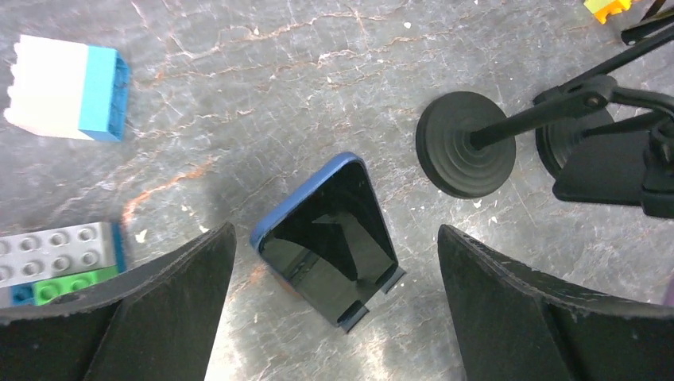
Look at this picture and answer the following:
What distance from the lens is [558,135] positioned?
1.249ft

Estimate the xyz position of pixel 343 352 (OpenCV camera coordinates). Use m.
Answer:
(0.001, 0.143, 0.304)

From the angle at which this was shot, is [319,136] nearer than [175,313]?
No

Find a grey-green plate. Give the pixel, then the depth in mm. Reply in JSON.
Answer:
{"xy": [60, 262], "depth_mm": 220}

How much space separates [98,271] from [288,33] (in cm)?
25.1

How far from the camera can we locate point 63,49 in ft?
0.80

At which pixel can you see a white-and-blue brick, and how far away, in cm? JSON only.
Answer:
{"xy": [67, 87], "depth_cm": 24.2}

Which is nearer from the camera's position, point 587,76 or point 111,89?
point 111,89

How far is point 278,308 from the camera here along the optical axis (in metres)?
0.29

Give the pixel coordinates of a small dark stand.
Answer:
[338, 250]

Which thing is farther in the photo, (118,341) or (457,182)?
(457,182)

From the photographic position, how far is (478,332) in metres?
0.11

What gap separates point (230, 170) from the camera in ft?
0.97

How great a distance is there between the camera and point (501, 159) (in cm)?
35.5

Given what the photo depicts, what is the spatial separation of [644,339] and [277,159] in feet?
0.93

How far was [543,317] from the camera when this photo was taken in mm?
72

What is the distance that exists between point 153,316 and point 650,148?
287 mm

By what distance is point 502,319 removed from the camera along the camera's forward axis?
9.1 centimetres

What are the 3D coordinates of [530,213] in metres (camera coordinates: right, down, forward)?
(0.207, 0.025, 0.377)

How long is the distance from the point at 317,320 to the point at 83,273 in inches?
6.97
